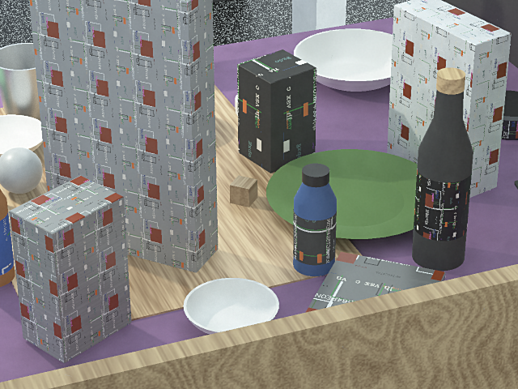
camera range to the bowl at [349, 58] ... 7 ft.
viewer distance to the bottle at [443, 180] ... 5 ft.
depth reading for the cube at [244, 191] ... 6 ft.
